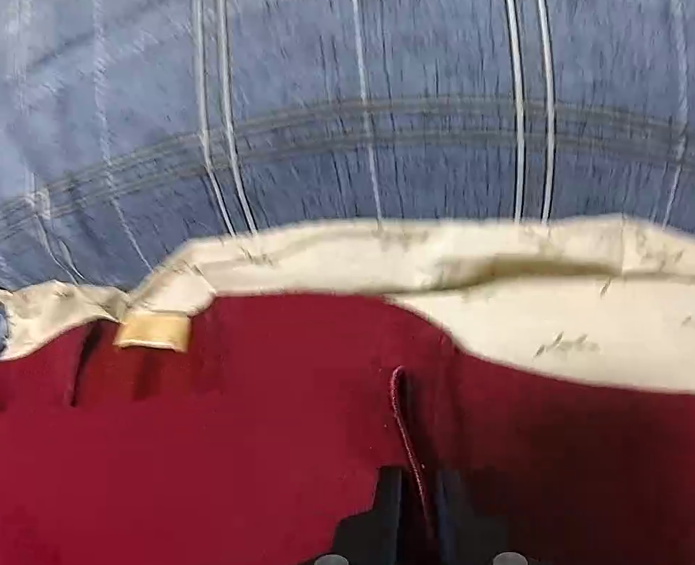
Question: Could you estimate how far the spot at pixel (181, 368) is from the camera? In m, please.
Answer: ~0.201 metres

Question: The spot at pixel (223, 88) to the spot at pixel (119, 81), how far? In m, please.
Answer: ~0.080 metres

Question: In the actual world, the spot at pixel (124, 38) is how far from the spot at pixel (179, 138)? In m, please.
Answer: ~0.088 metres

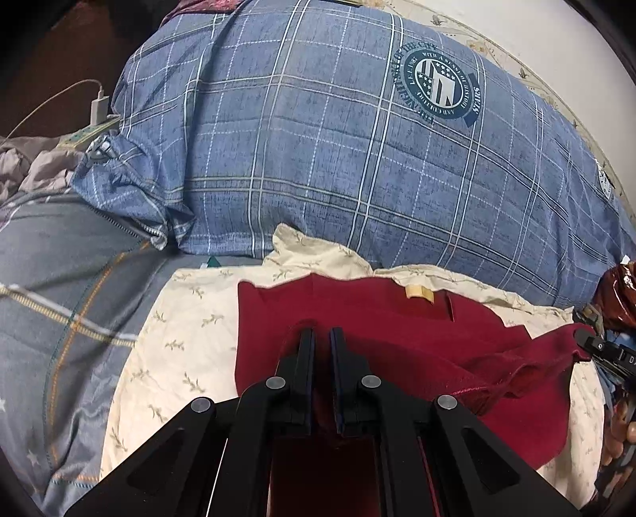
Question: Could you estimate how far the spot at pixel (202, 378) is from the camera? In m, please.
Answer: ~0.187 metres

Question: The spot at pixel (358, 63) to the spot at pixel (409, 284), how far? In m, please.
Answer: ~0.331 metres

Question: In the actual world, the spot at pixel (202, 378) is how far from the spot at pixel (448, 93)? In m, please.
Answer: ~0.481 metres

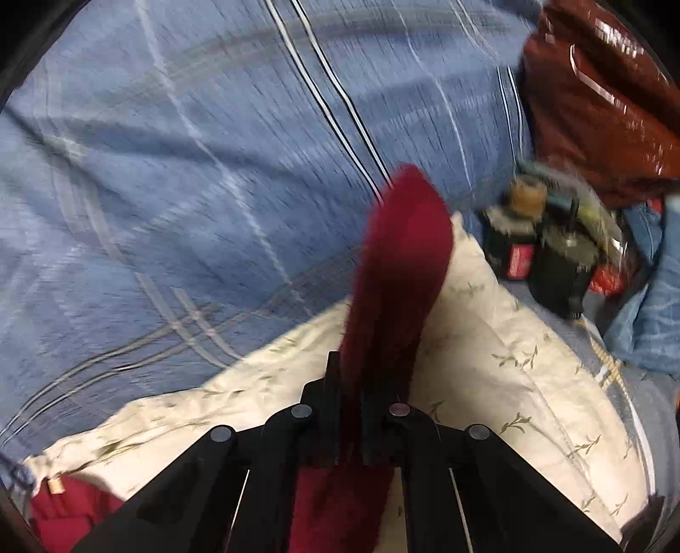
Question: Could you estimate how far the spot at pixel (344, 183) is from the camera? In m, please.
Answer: ~0.155 metres

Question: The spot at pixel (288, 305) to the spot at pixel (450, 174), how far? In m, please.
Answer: ~0.163 metres

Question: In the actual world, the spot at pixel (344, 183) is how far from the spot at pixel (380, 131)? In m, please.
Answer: ~0.045 metres

